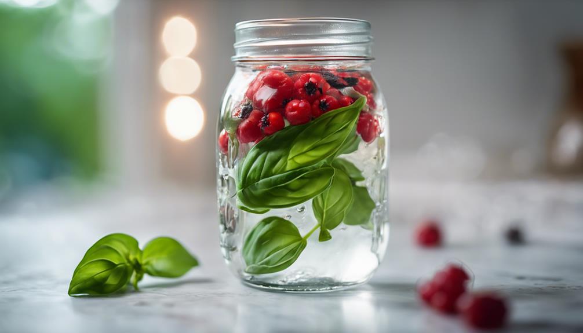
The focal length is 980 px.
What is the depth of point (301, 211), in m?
0.460
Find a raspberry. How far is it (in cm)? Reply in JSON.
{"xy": [483, 310], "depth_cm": 41.1}
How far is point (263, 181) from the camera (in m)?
0.449
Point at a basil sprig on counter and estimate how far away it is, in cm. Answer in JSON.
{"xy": [127, 263], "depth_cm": 47.8}
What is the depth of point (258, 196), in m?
0.452
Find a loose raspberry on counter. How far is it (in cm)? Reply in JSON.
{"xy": [445, 289], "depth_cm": 43.8}
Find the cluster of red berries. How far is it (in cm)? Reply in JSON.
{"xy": [298, 102], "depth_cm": 44.5}
